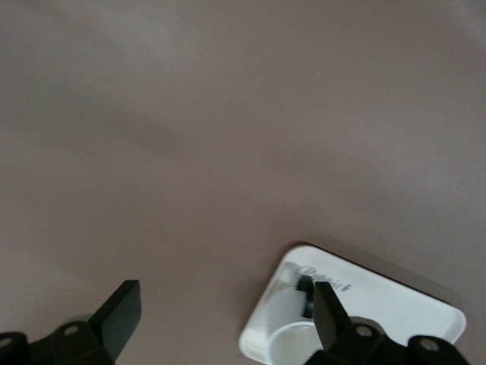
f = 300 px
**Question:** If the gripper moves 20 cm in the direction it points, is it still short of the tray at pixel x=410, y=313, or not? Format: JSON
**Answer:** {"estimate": true}

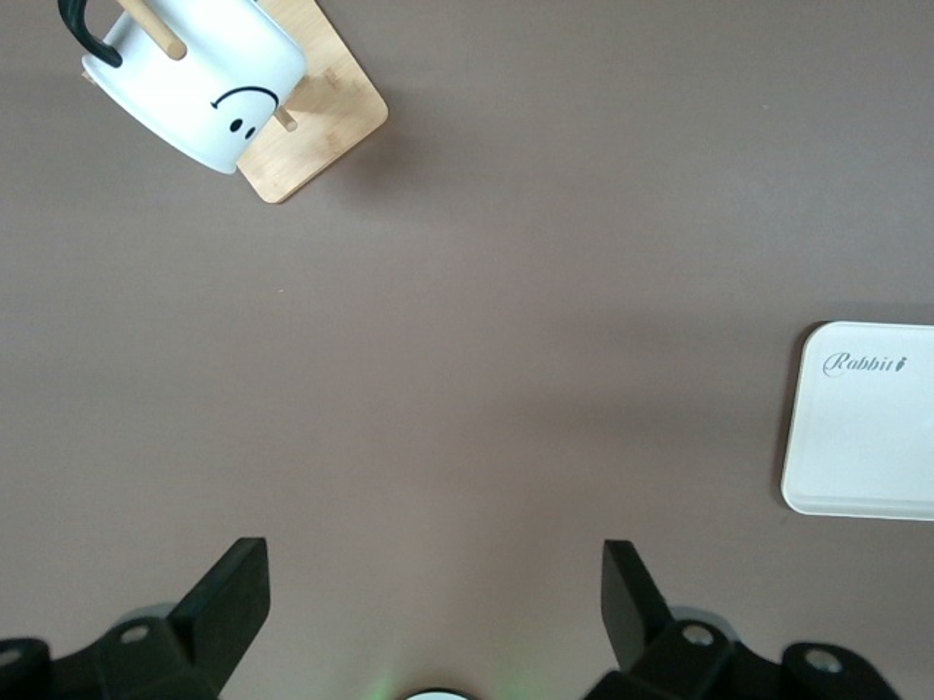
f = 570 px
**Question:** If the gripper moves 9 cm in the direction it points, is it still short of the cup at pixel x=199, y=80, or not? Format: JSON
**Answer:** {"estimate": true}

